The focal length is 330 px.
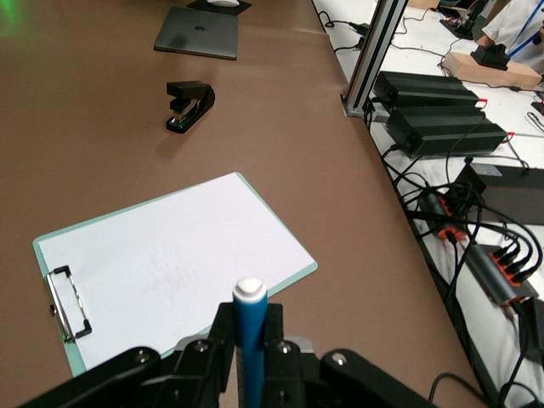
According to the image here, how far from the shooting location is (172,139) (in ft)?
1.97

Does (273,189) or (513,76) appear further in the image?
(513,76)

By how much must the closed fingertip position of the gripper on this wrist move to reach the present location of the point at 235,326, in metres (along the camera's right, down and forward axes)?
(-0.006, -0.006, -0.019)

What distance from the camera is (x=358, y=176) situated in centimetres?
62.4

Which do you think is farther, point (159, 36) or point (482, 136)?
point (159, 36)

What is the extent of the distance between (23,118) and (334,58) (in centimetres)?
81.2

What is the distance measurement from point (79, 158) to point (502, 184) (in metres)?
0.71

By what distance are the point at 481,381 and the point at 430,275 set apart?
0.472 ft

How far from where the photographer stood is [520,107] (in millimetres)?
1005

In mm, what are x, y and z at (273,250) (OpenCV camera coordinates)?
(-1, 64, 470)

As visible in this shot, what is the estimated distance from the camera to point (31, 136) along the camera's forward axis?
1.788 feet

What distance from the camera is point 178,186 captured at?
0.53 m

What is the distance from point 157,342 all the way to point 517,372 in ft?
1.46

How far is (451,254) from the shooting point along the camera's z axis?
53.8 centimetres

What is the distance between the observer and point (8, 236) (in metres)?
0.42

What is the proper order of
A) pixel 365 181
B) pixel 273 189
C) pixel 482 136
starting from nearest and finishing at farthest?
1. pixel 273 189
2. pixel 365 181
3. pixel 482 136

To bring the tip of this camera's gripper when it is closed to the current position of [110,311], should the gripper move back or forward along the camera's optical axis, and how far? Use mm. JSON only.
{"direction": "forward", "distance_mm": 208}

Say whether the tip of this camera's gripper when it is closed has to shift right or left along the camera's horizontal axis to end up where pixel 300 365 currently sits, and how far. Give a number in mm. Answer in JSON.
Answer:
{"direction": "right", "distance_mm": 20}

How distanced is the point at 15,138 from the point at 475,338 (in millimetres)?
764

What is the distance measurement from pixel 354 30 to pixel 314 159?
839 mm

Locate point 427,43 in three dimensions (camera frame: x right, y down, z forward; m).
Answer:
(0.599, -0.633, 1.275)

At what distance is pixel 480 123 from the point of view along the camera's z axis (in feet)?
2.45

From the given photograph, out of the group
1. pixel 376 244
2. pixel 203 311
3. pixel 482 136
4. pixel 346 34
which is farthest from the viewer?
pixel 346 34

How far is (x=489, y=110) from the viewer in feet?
3.12

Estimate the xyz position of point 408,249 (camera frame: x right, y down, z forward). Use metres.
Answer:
(0.213, 0.070, 0.520)

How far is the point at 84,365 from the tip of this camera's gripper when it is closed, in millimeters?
269

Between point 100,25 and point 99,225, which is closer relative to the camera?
point 99,225
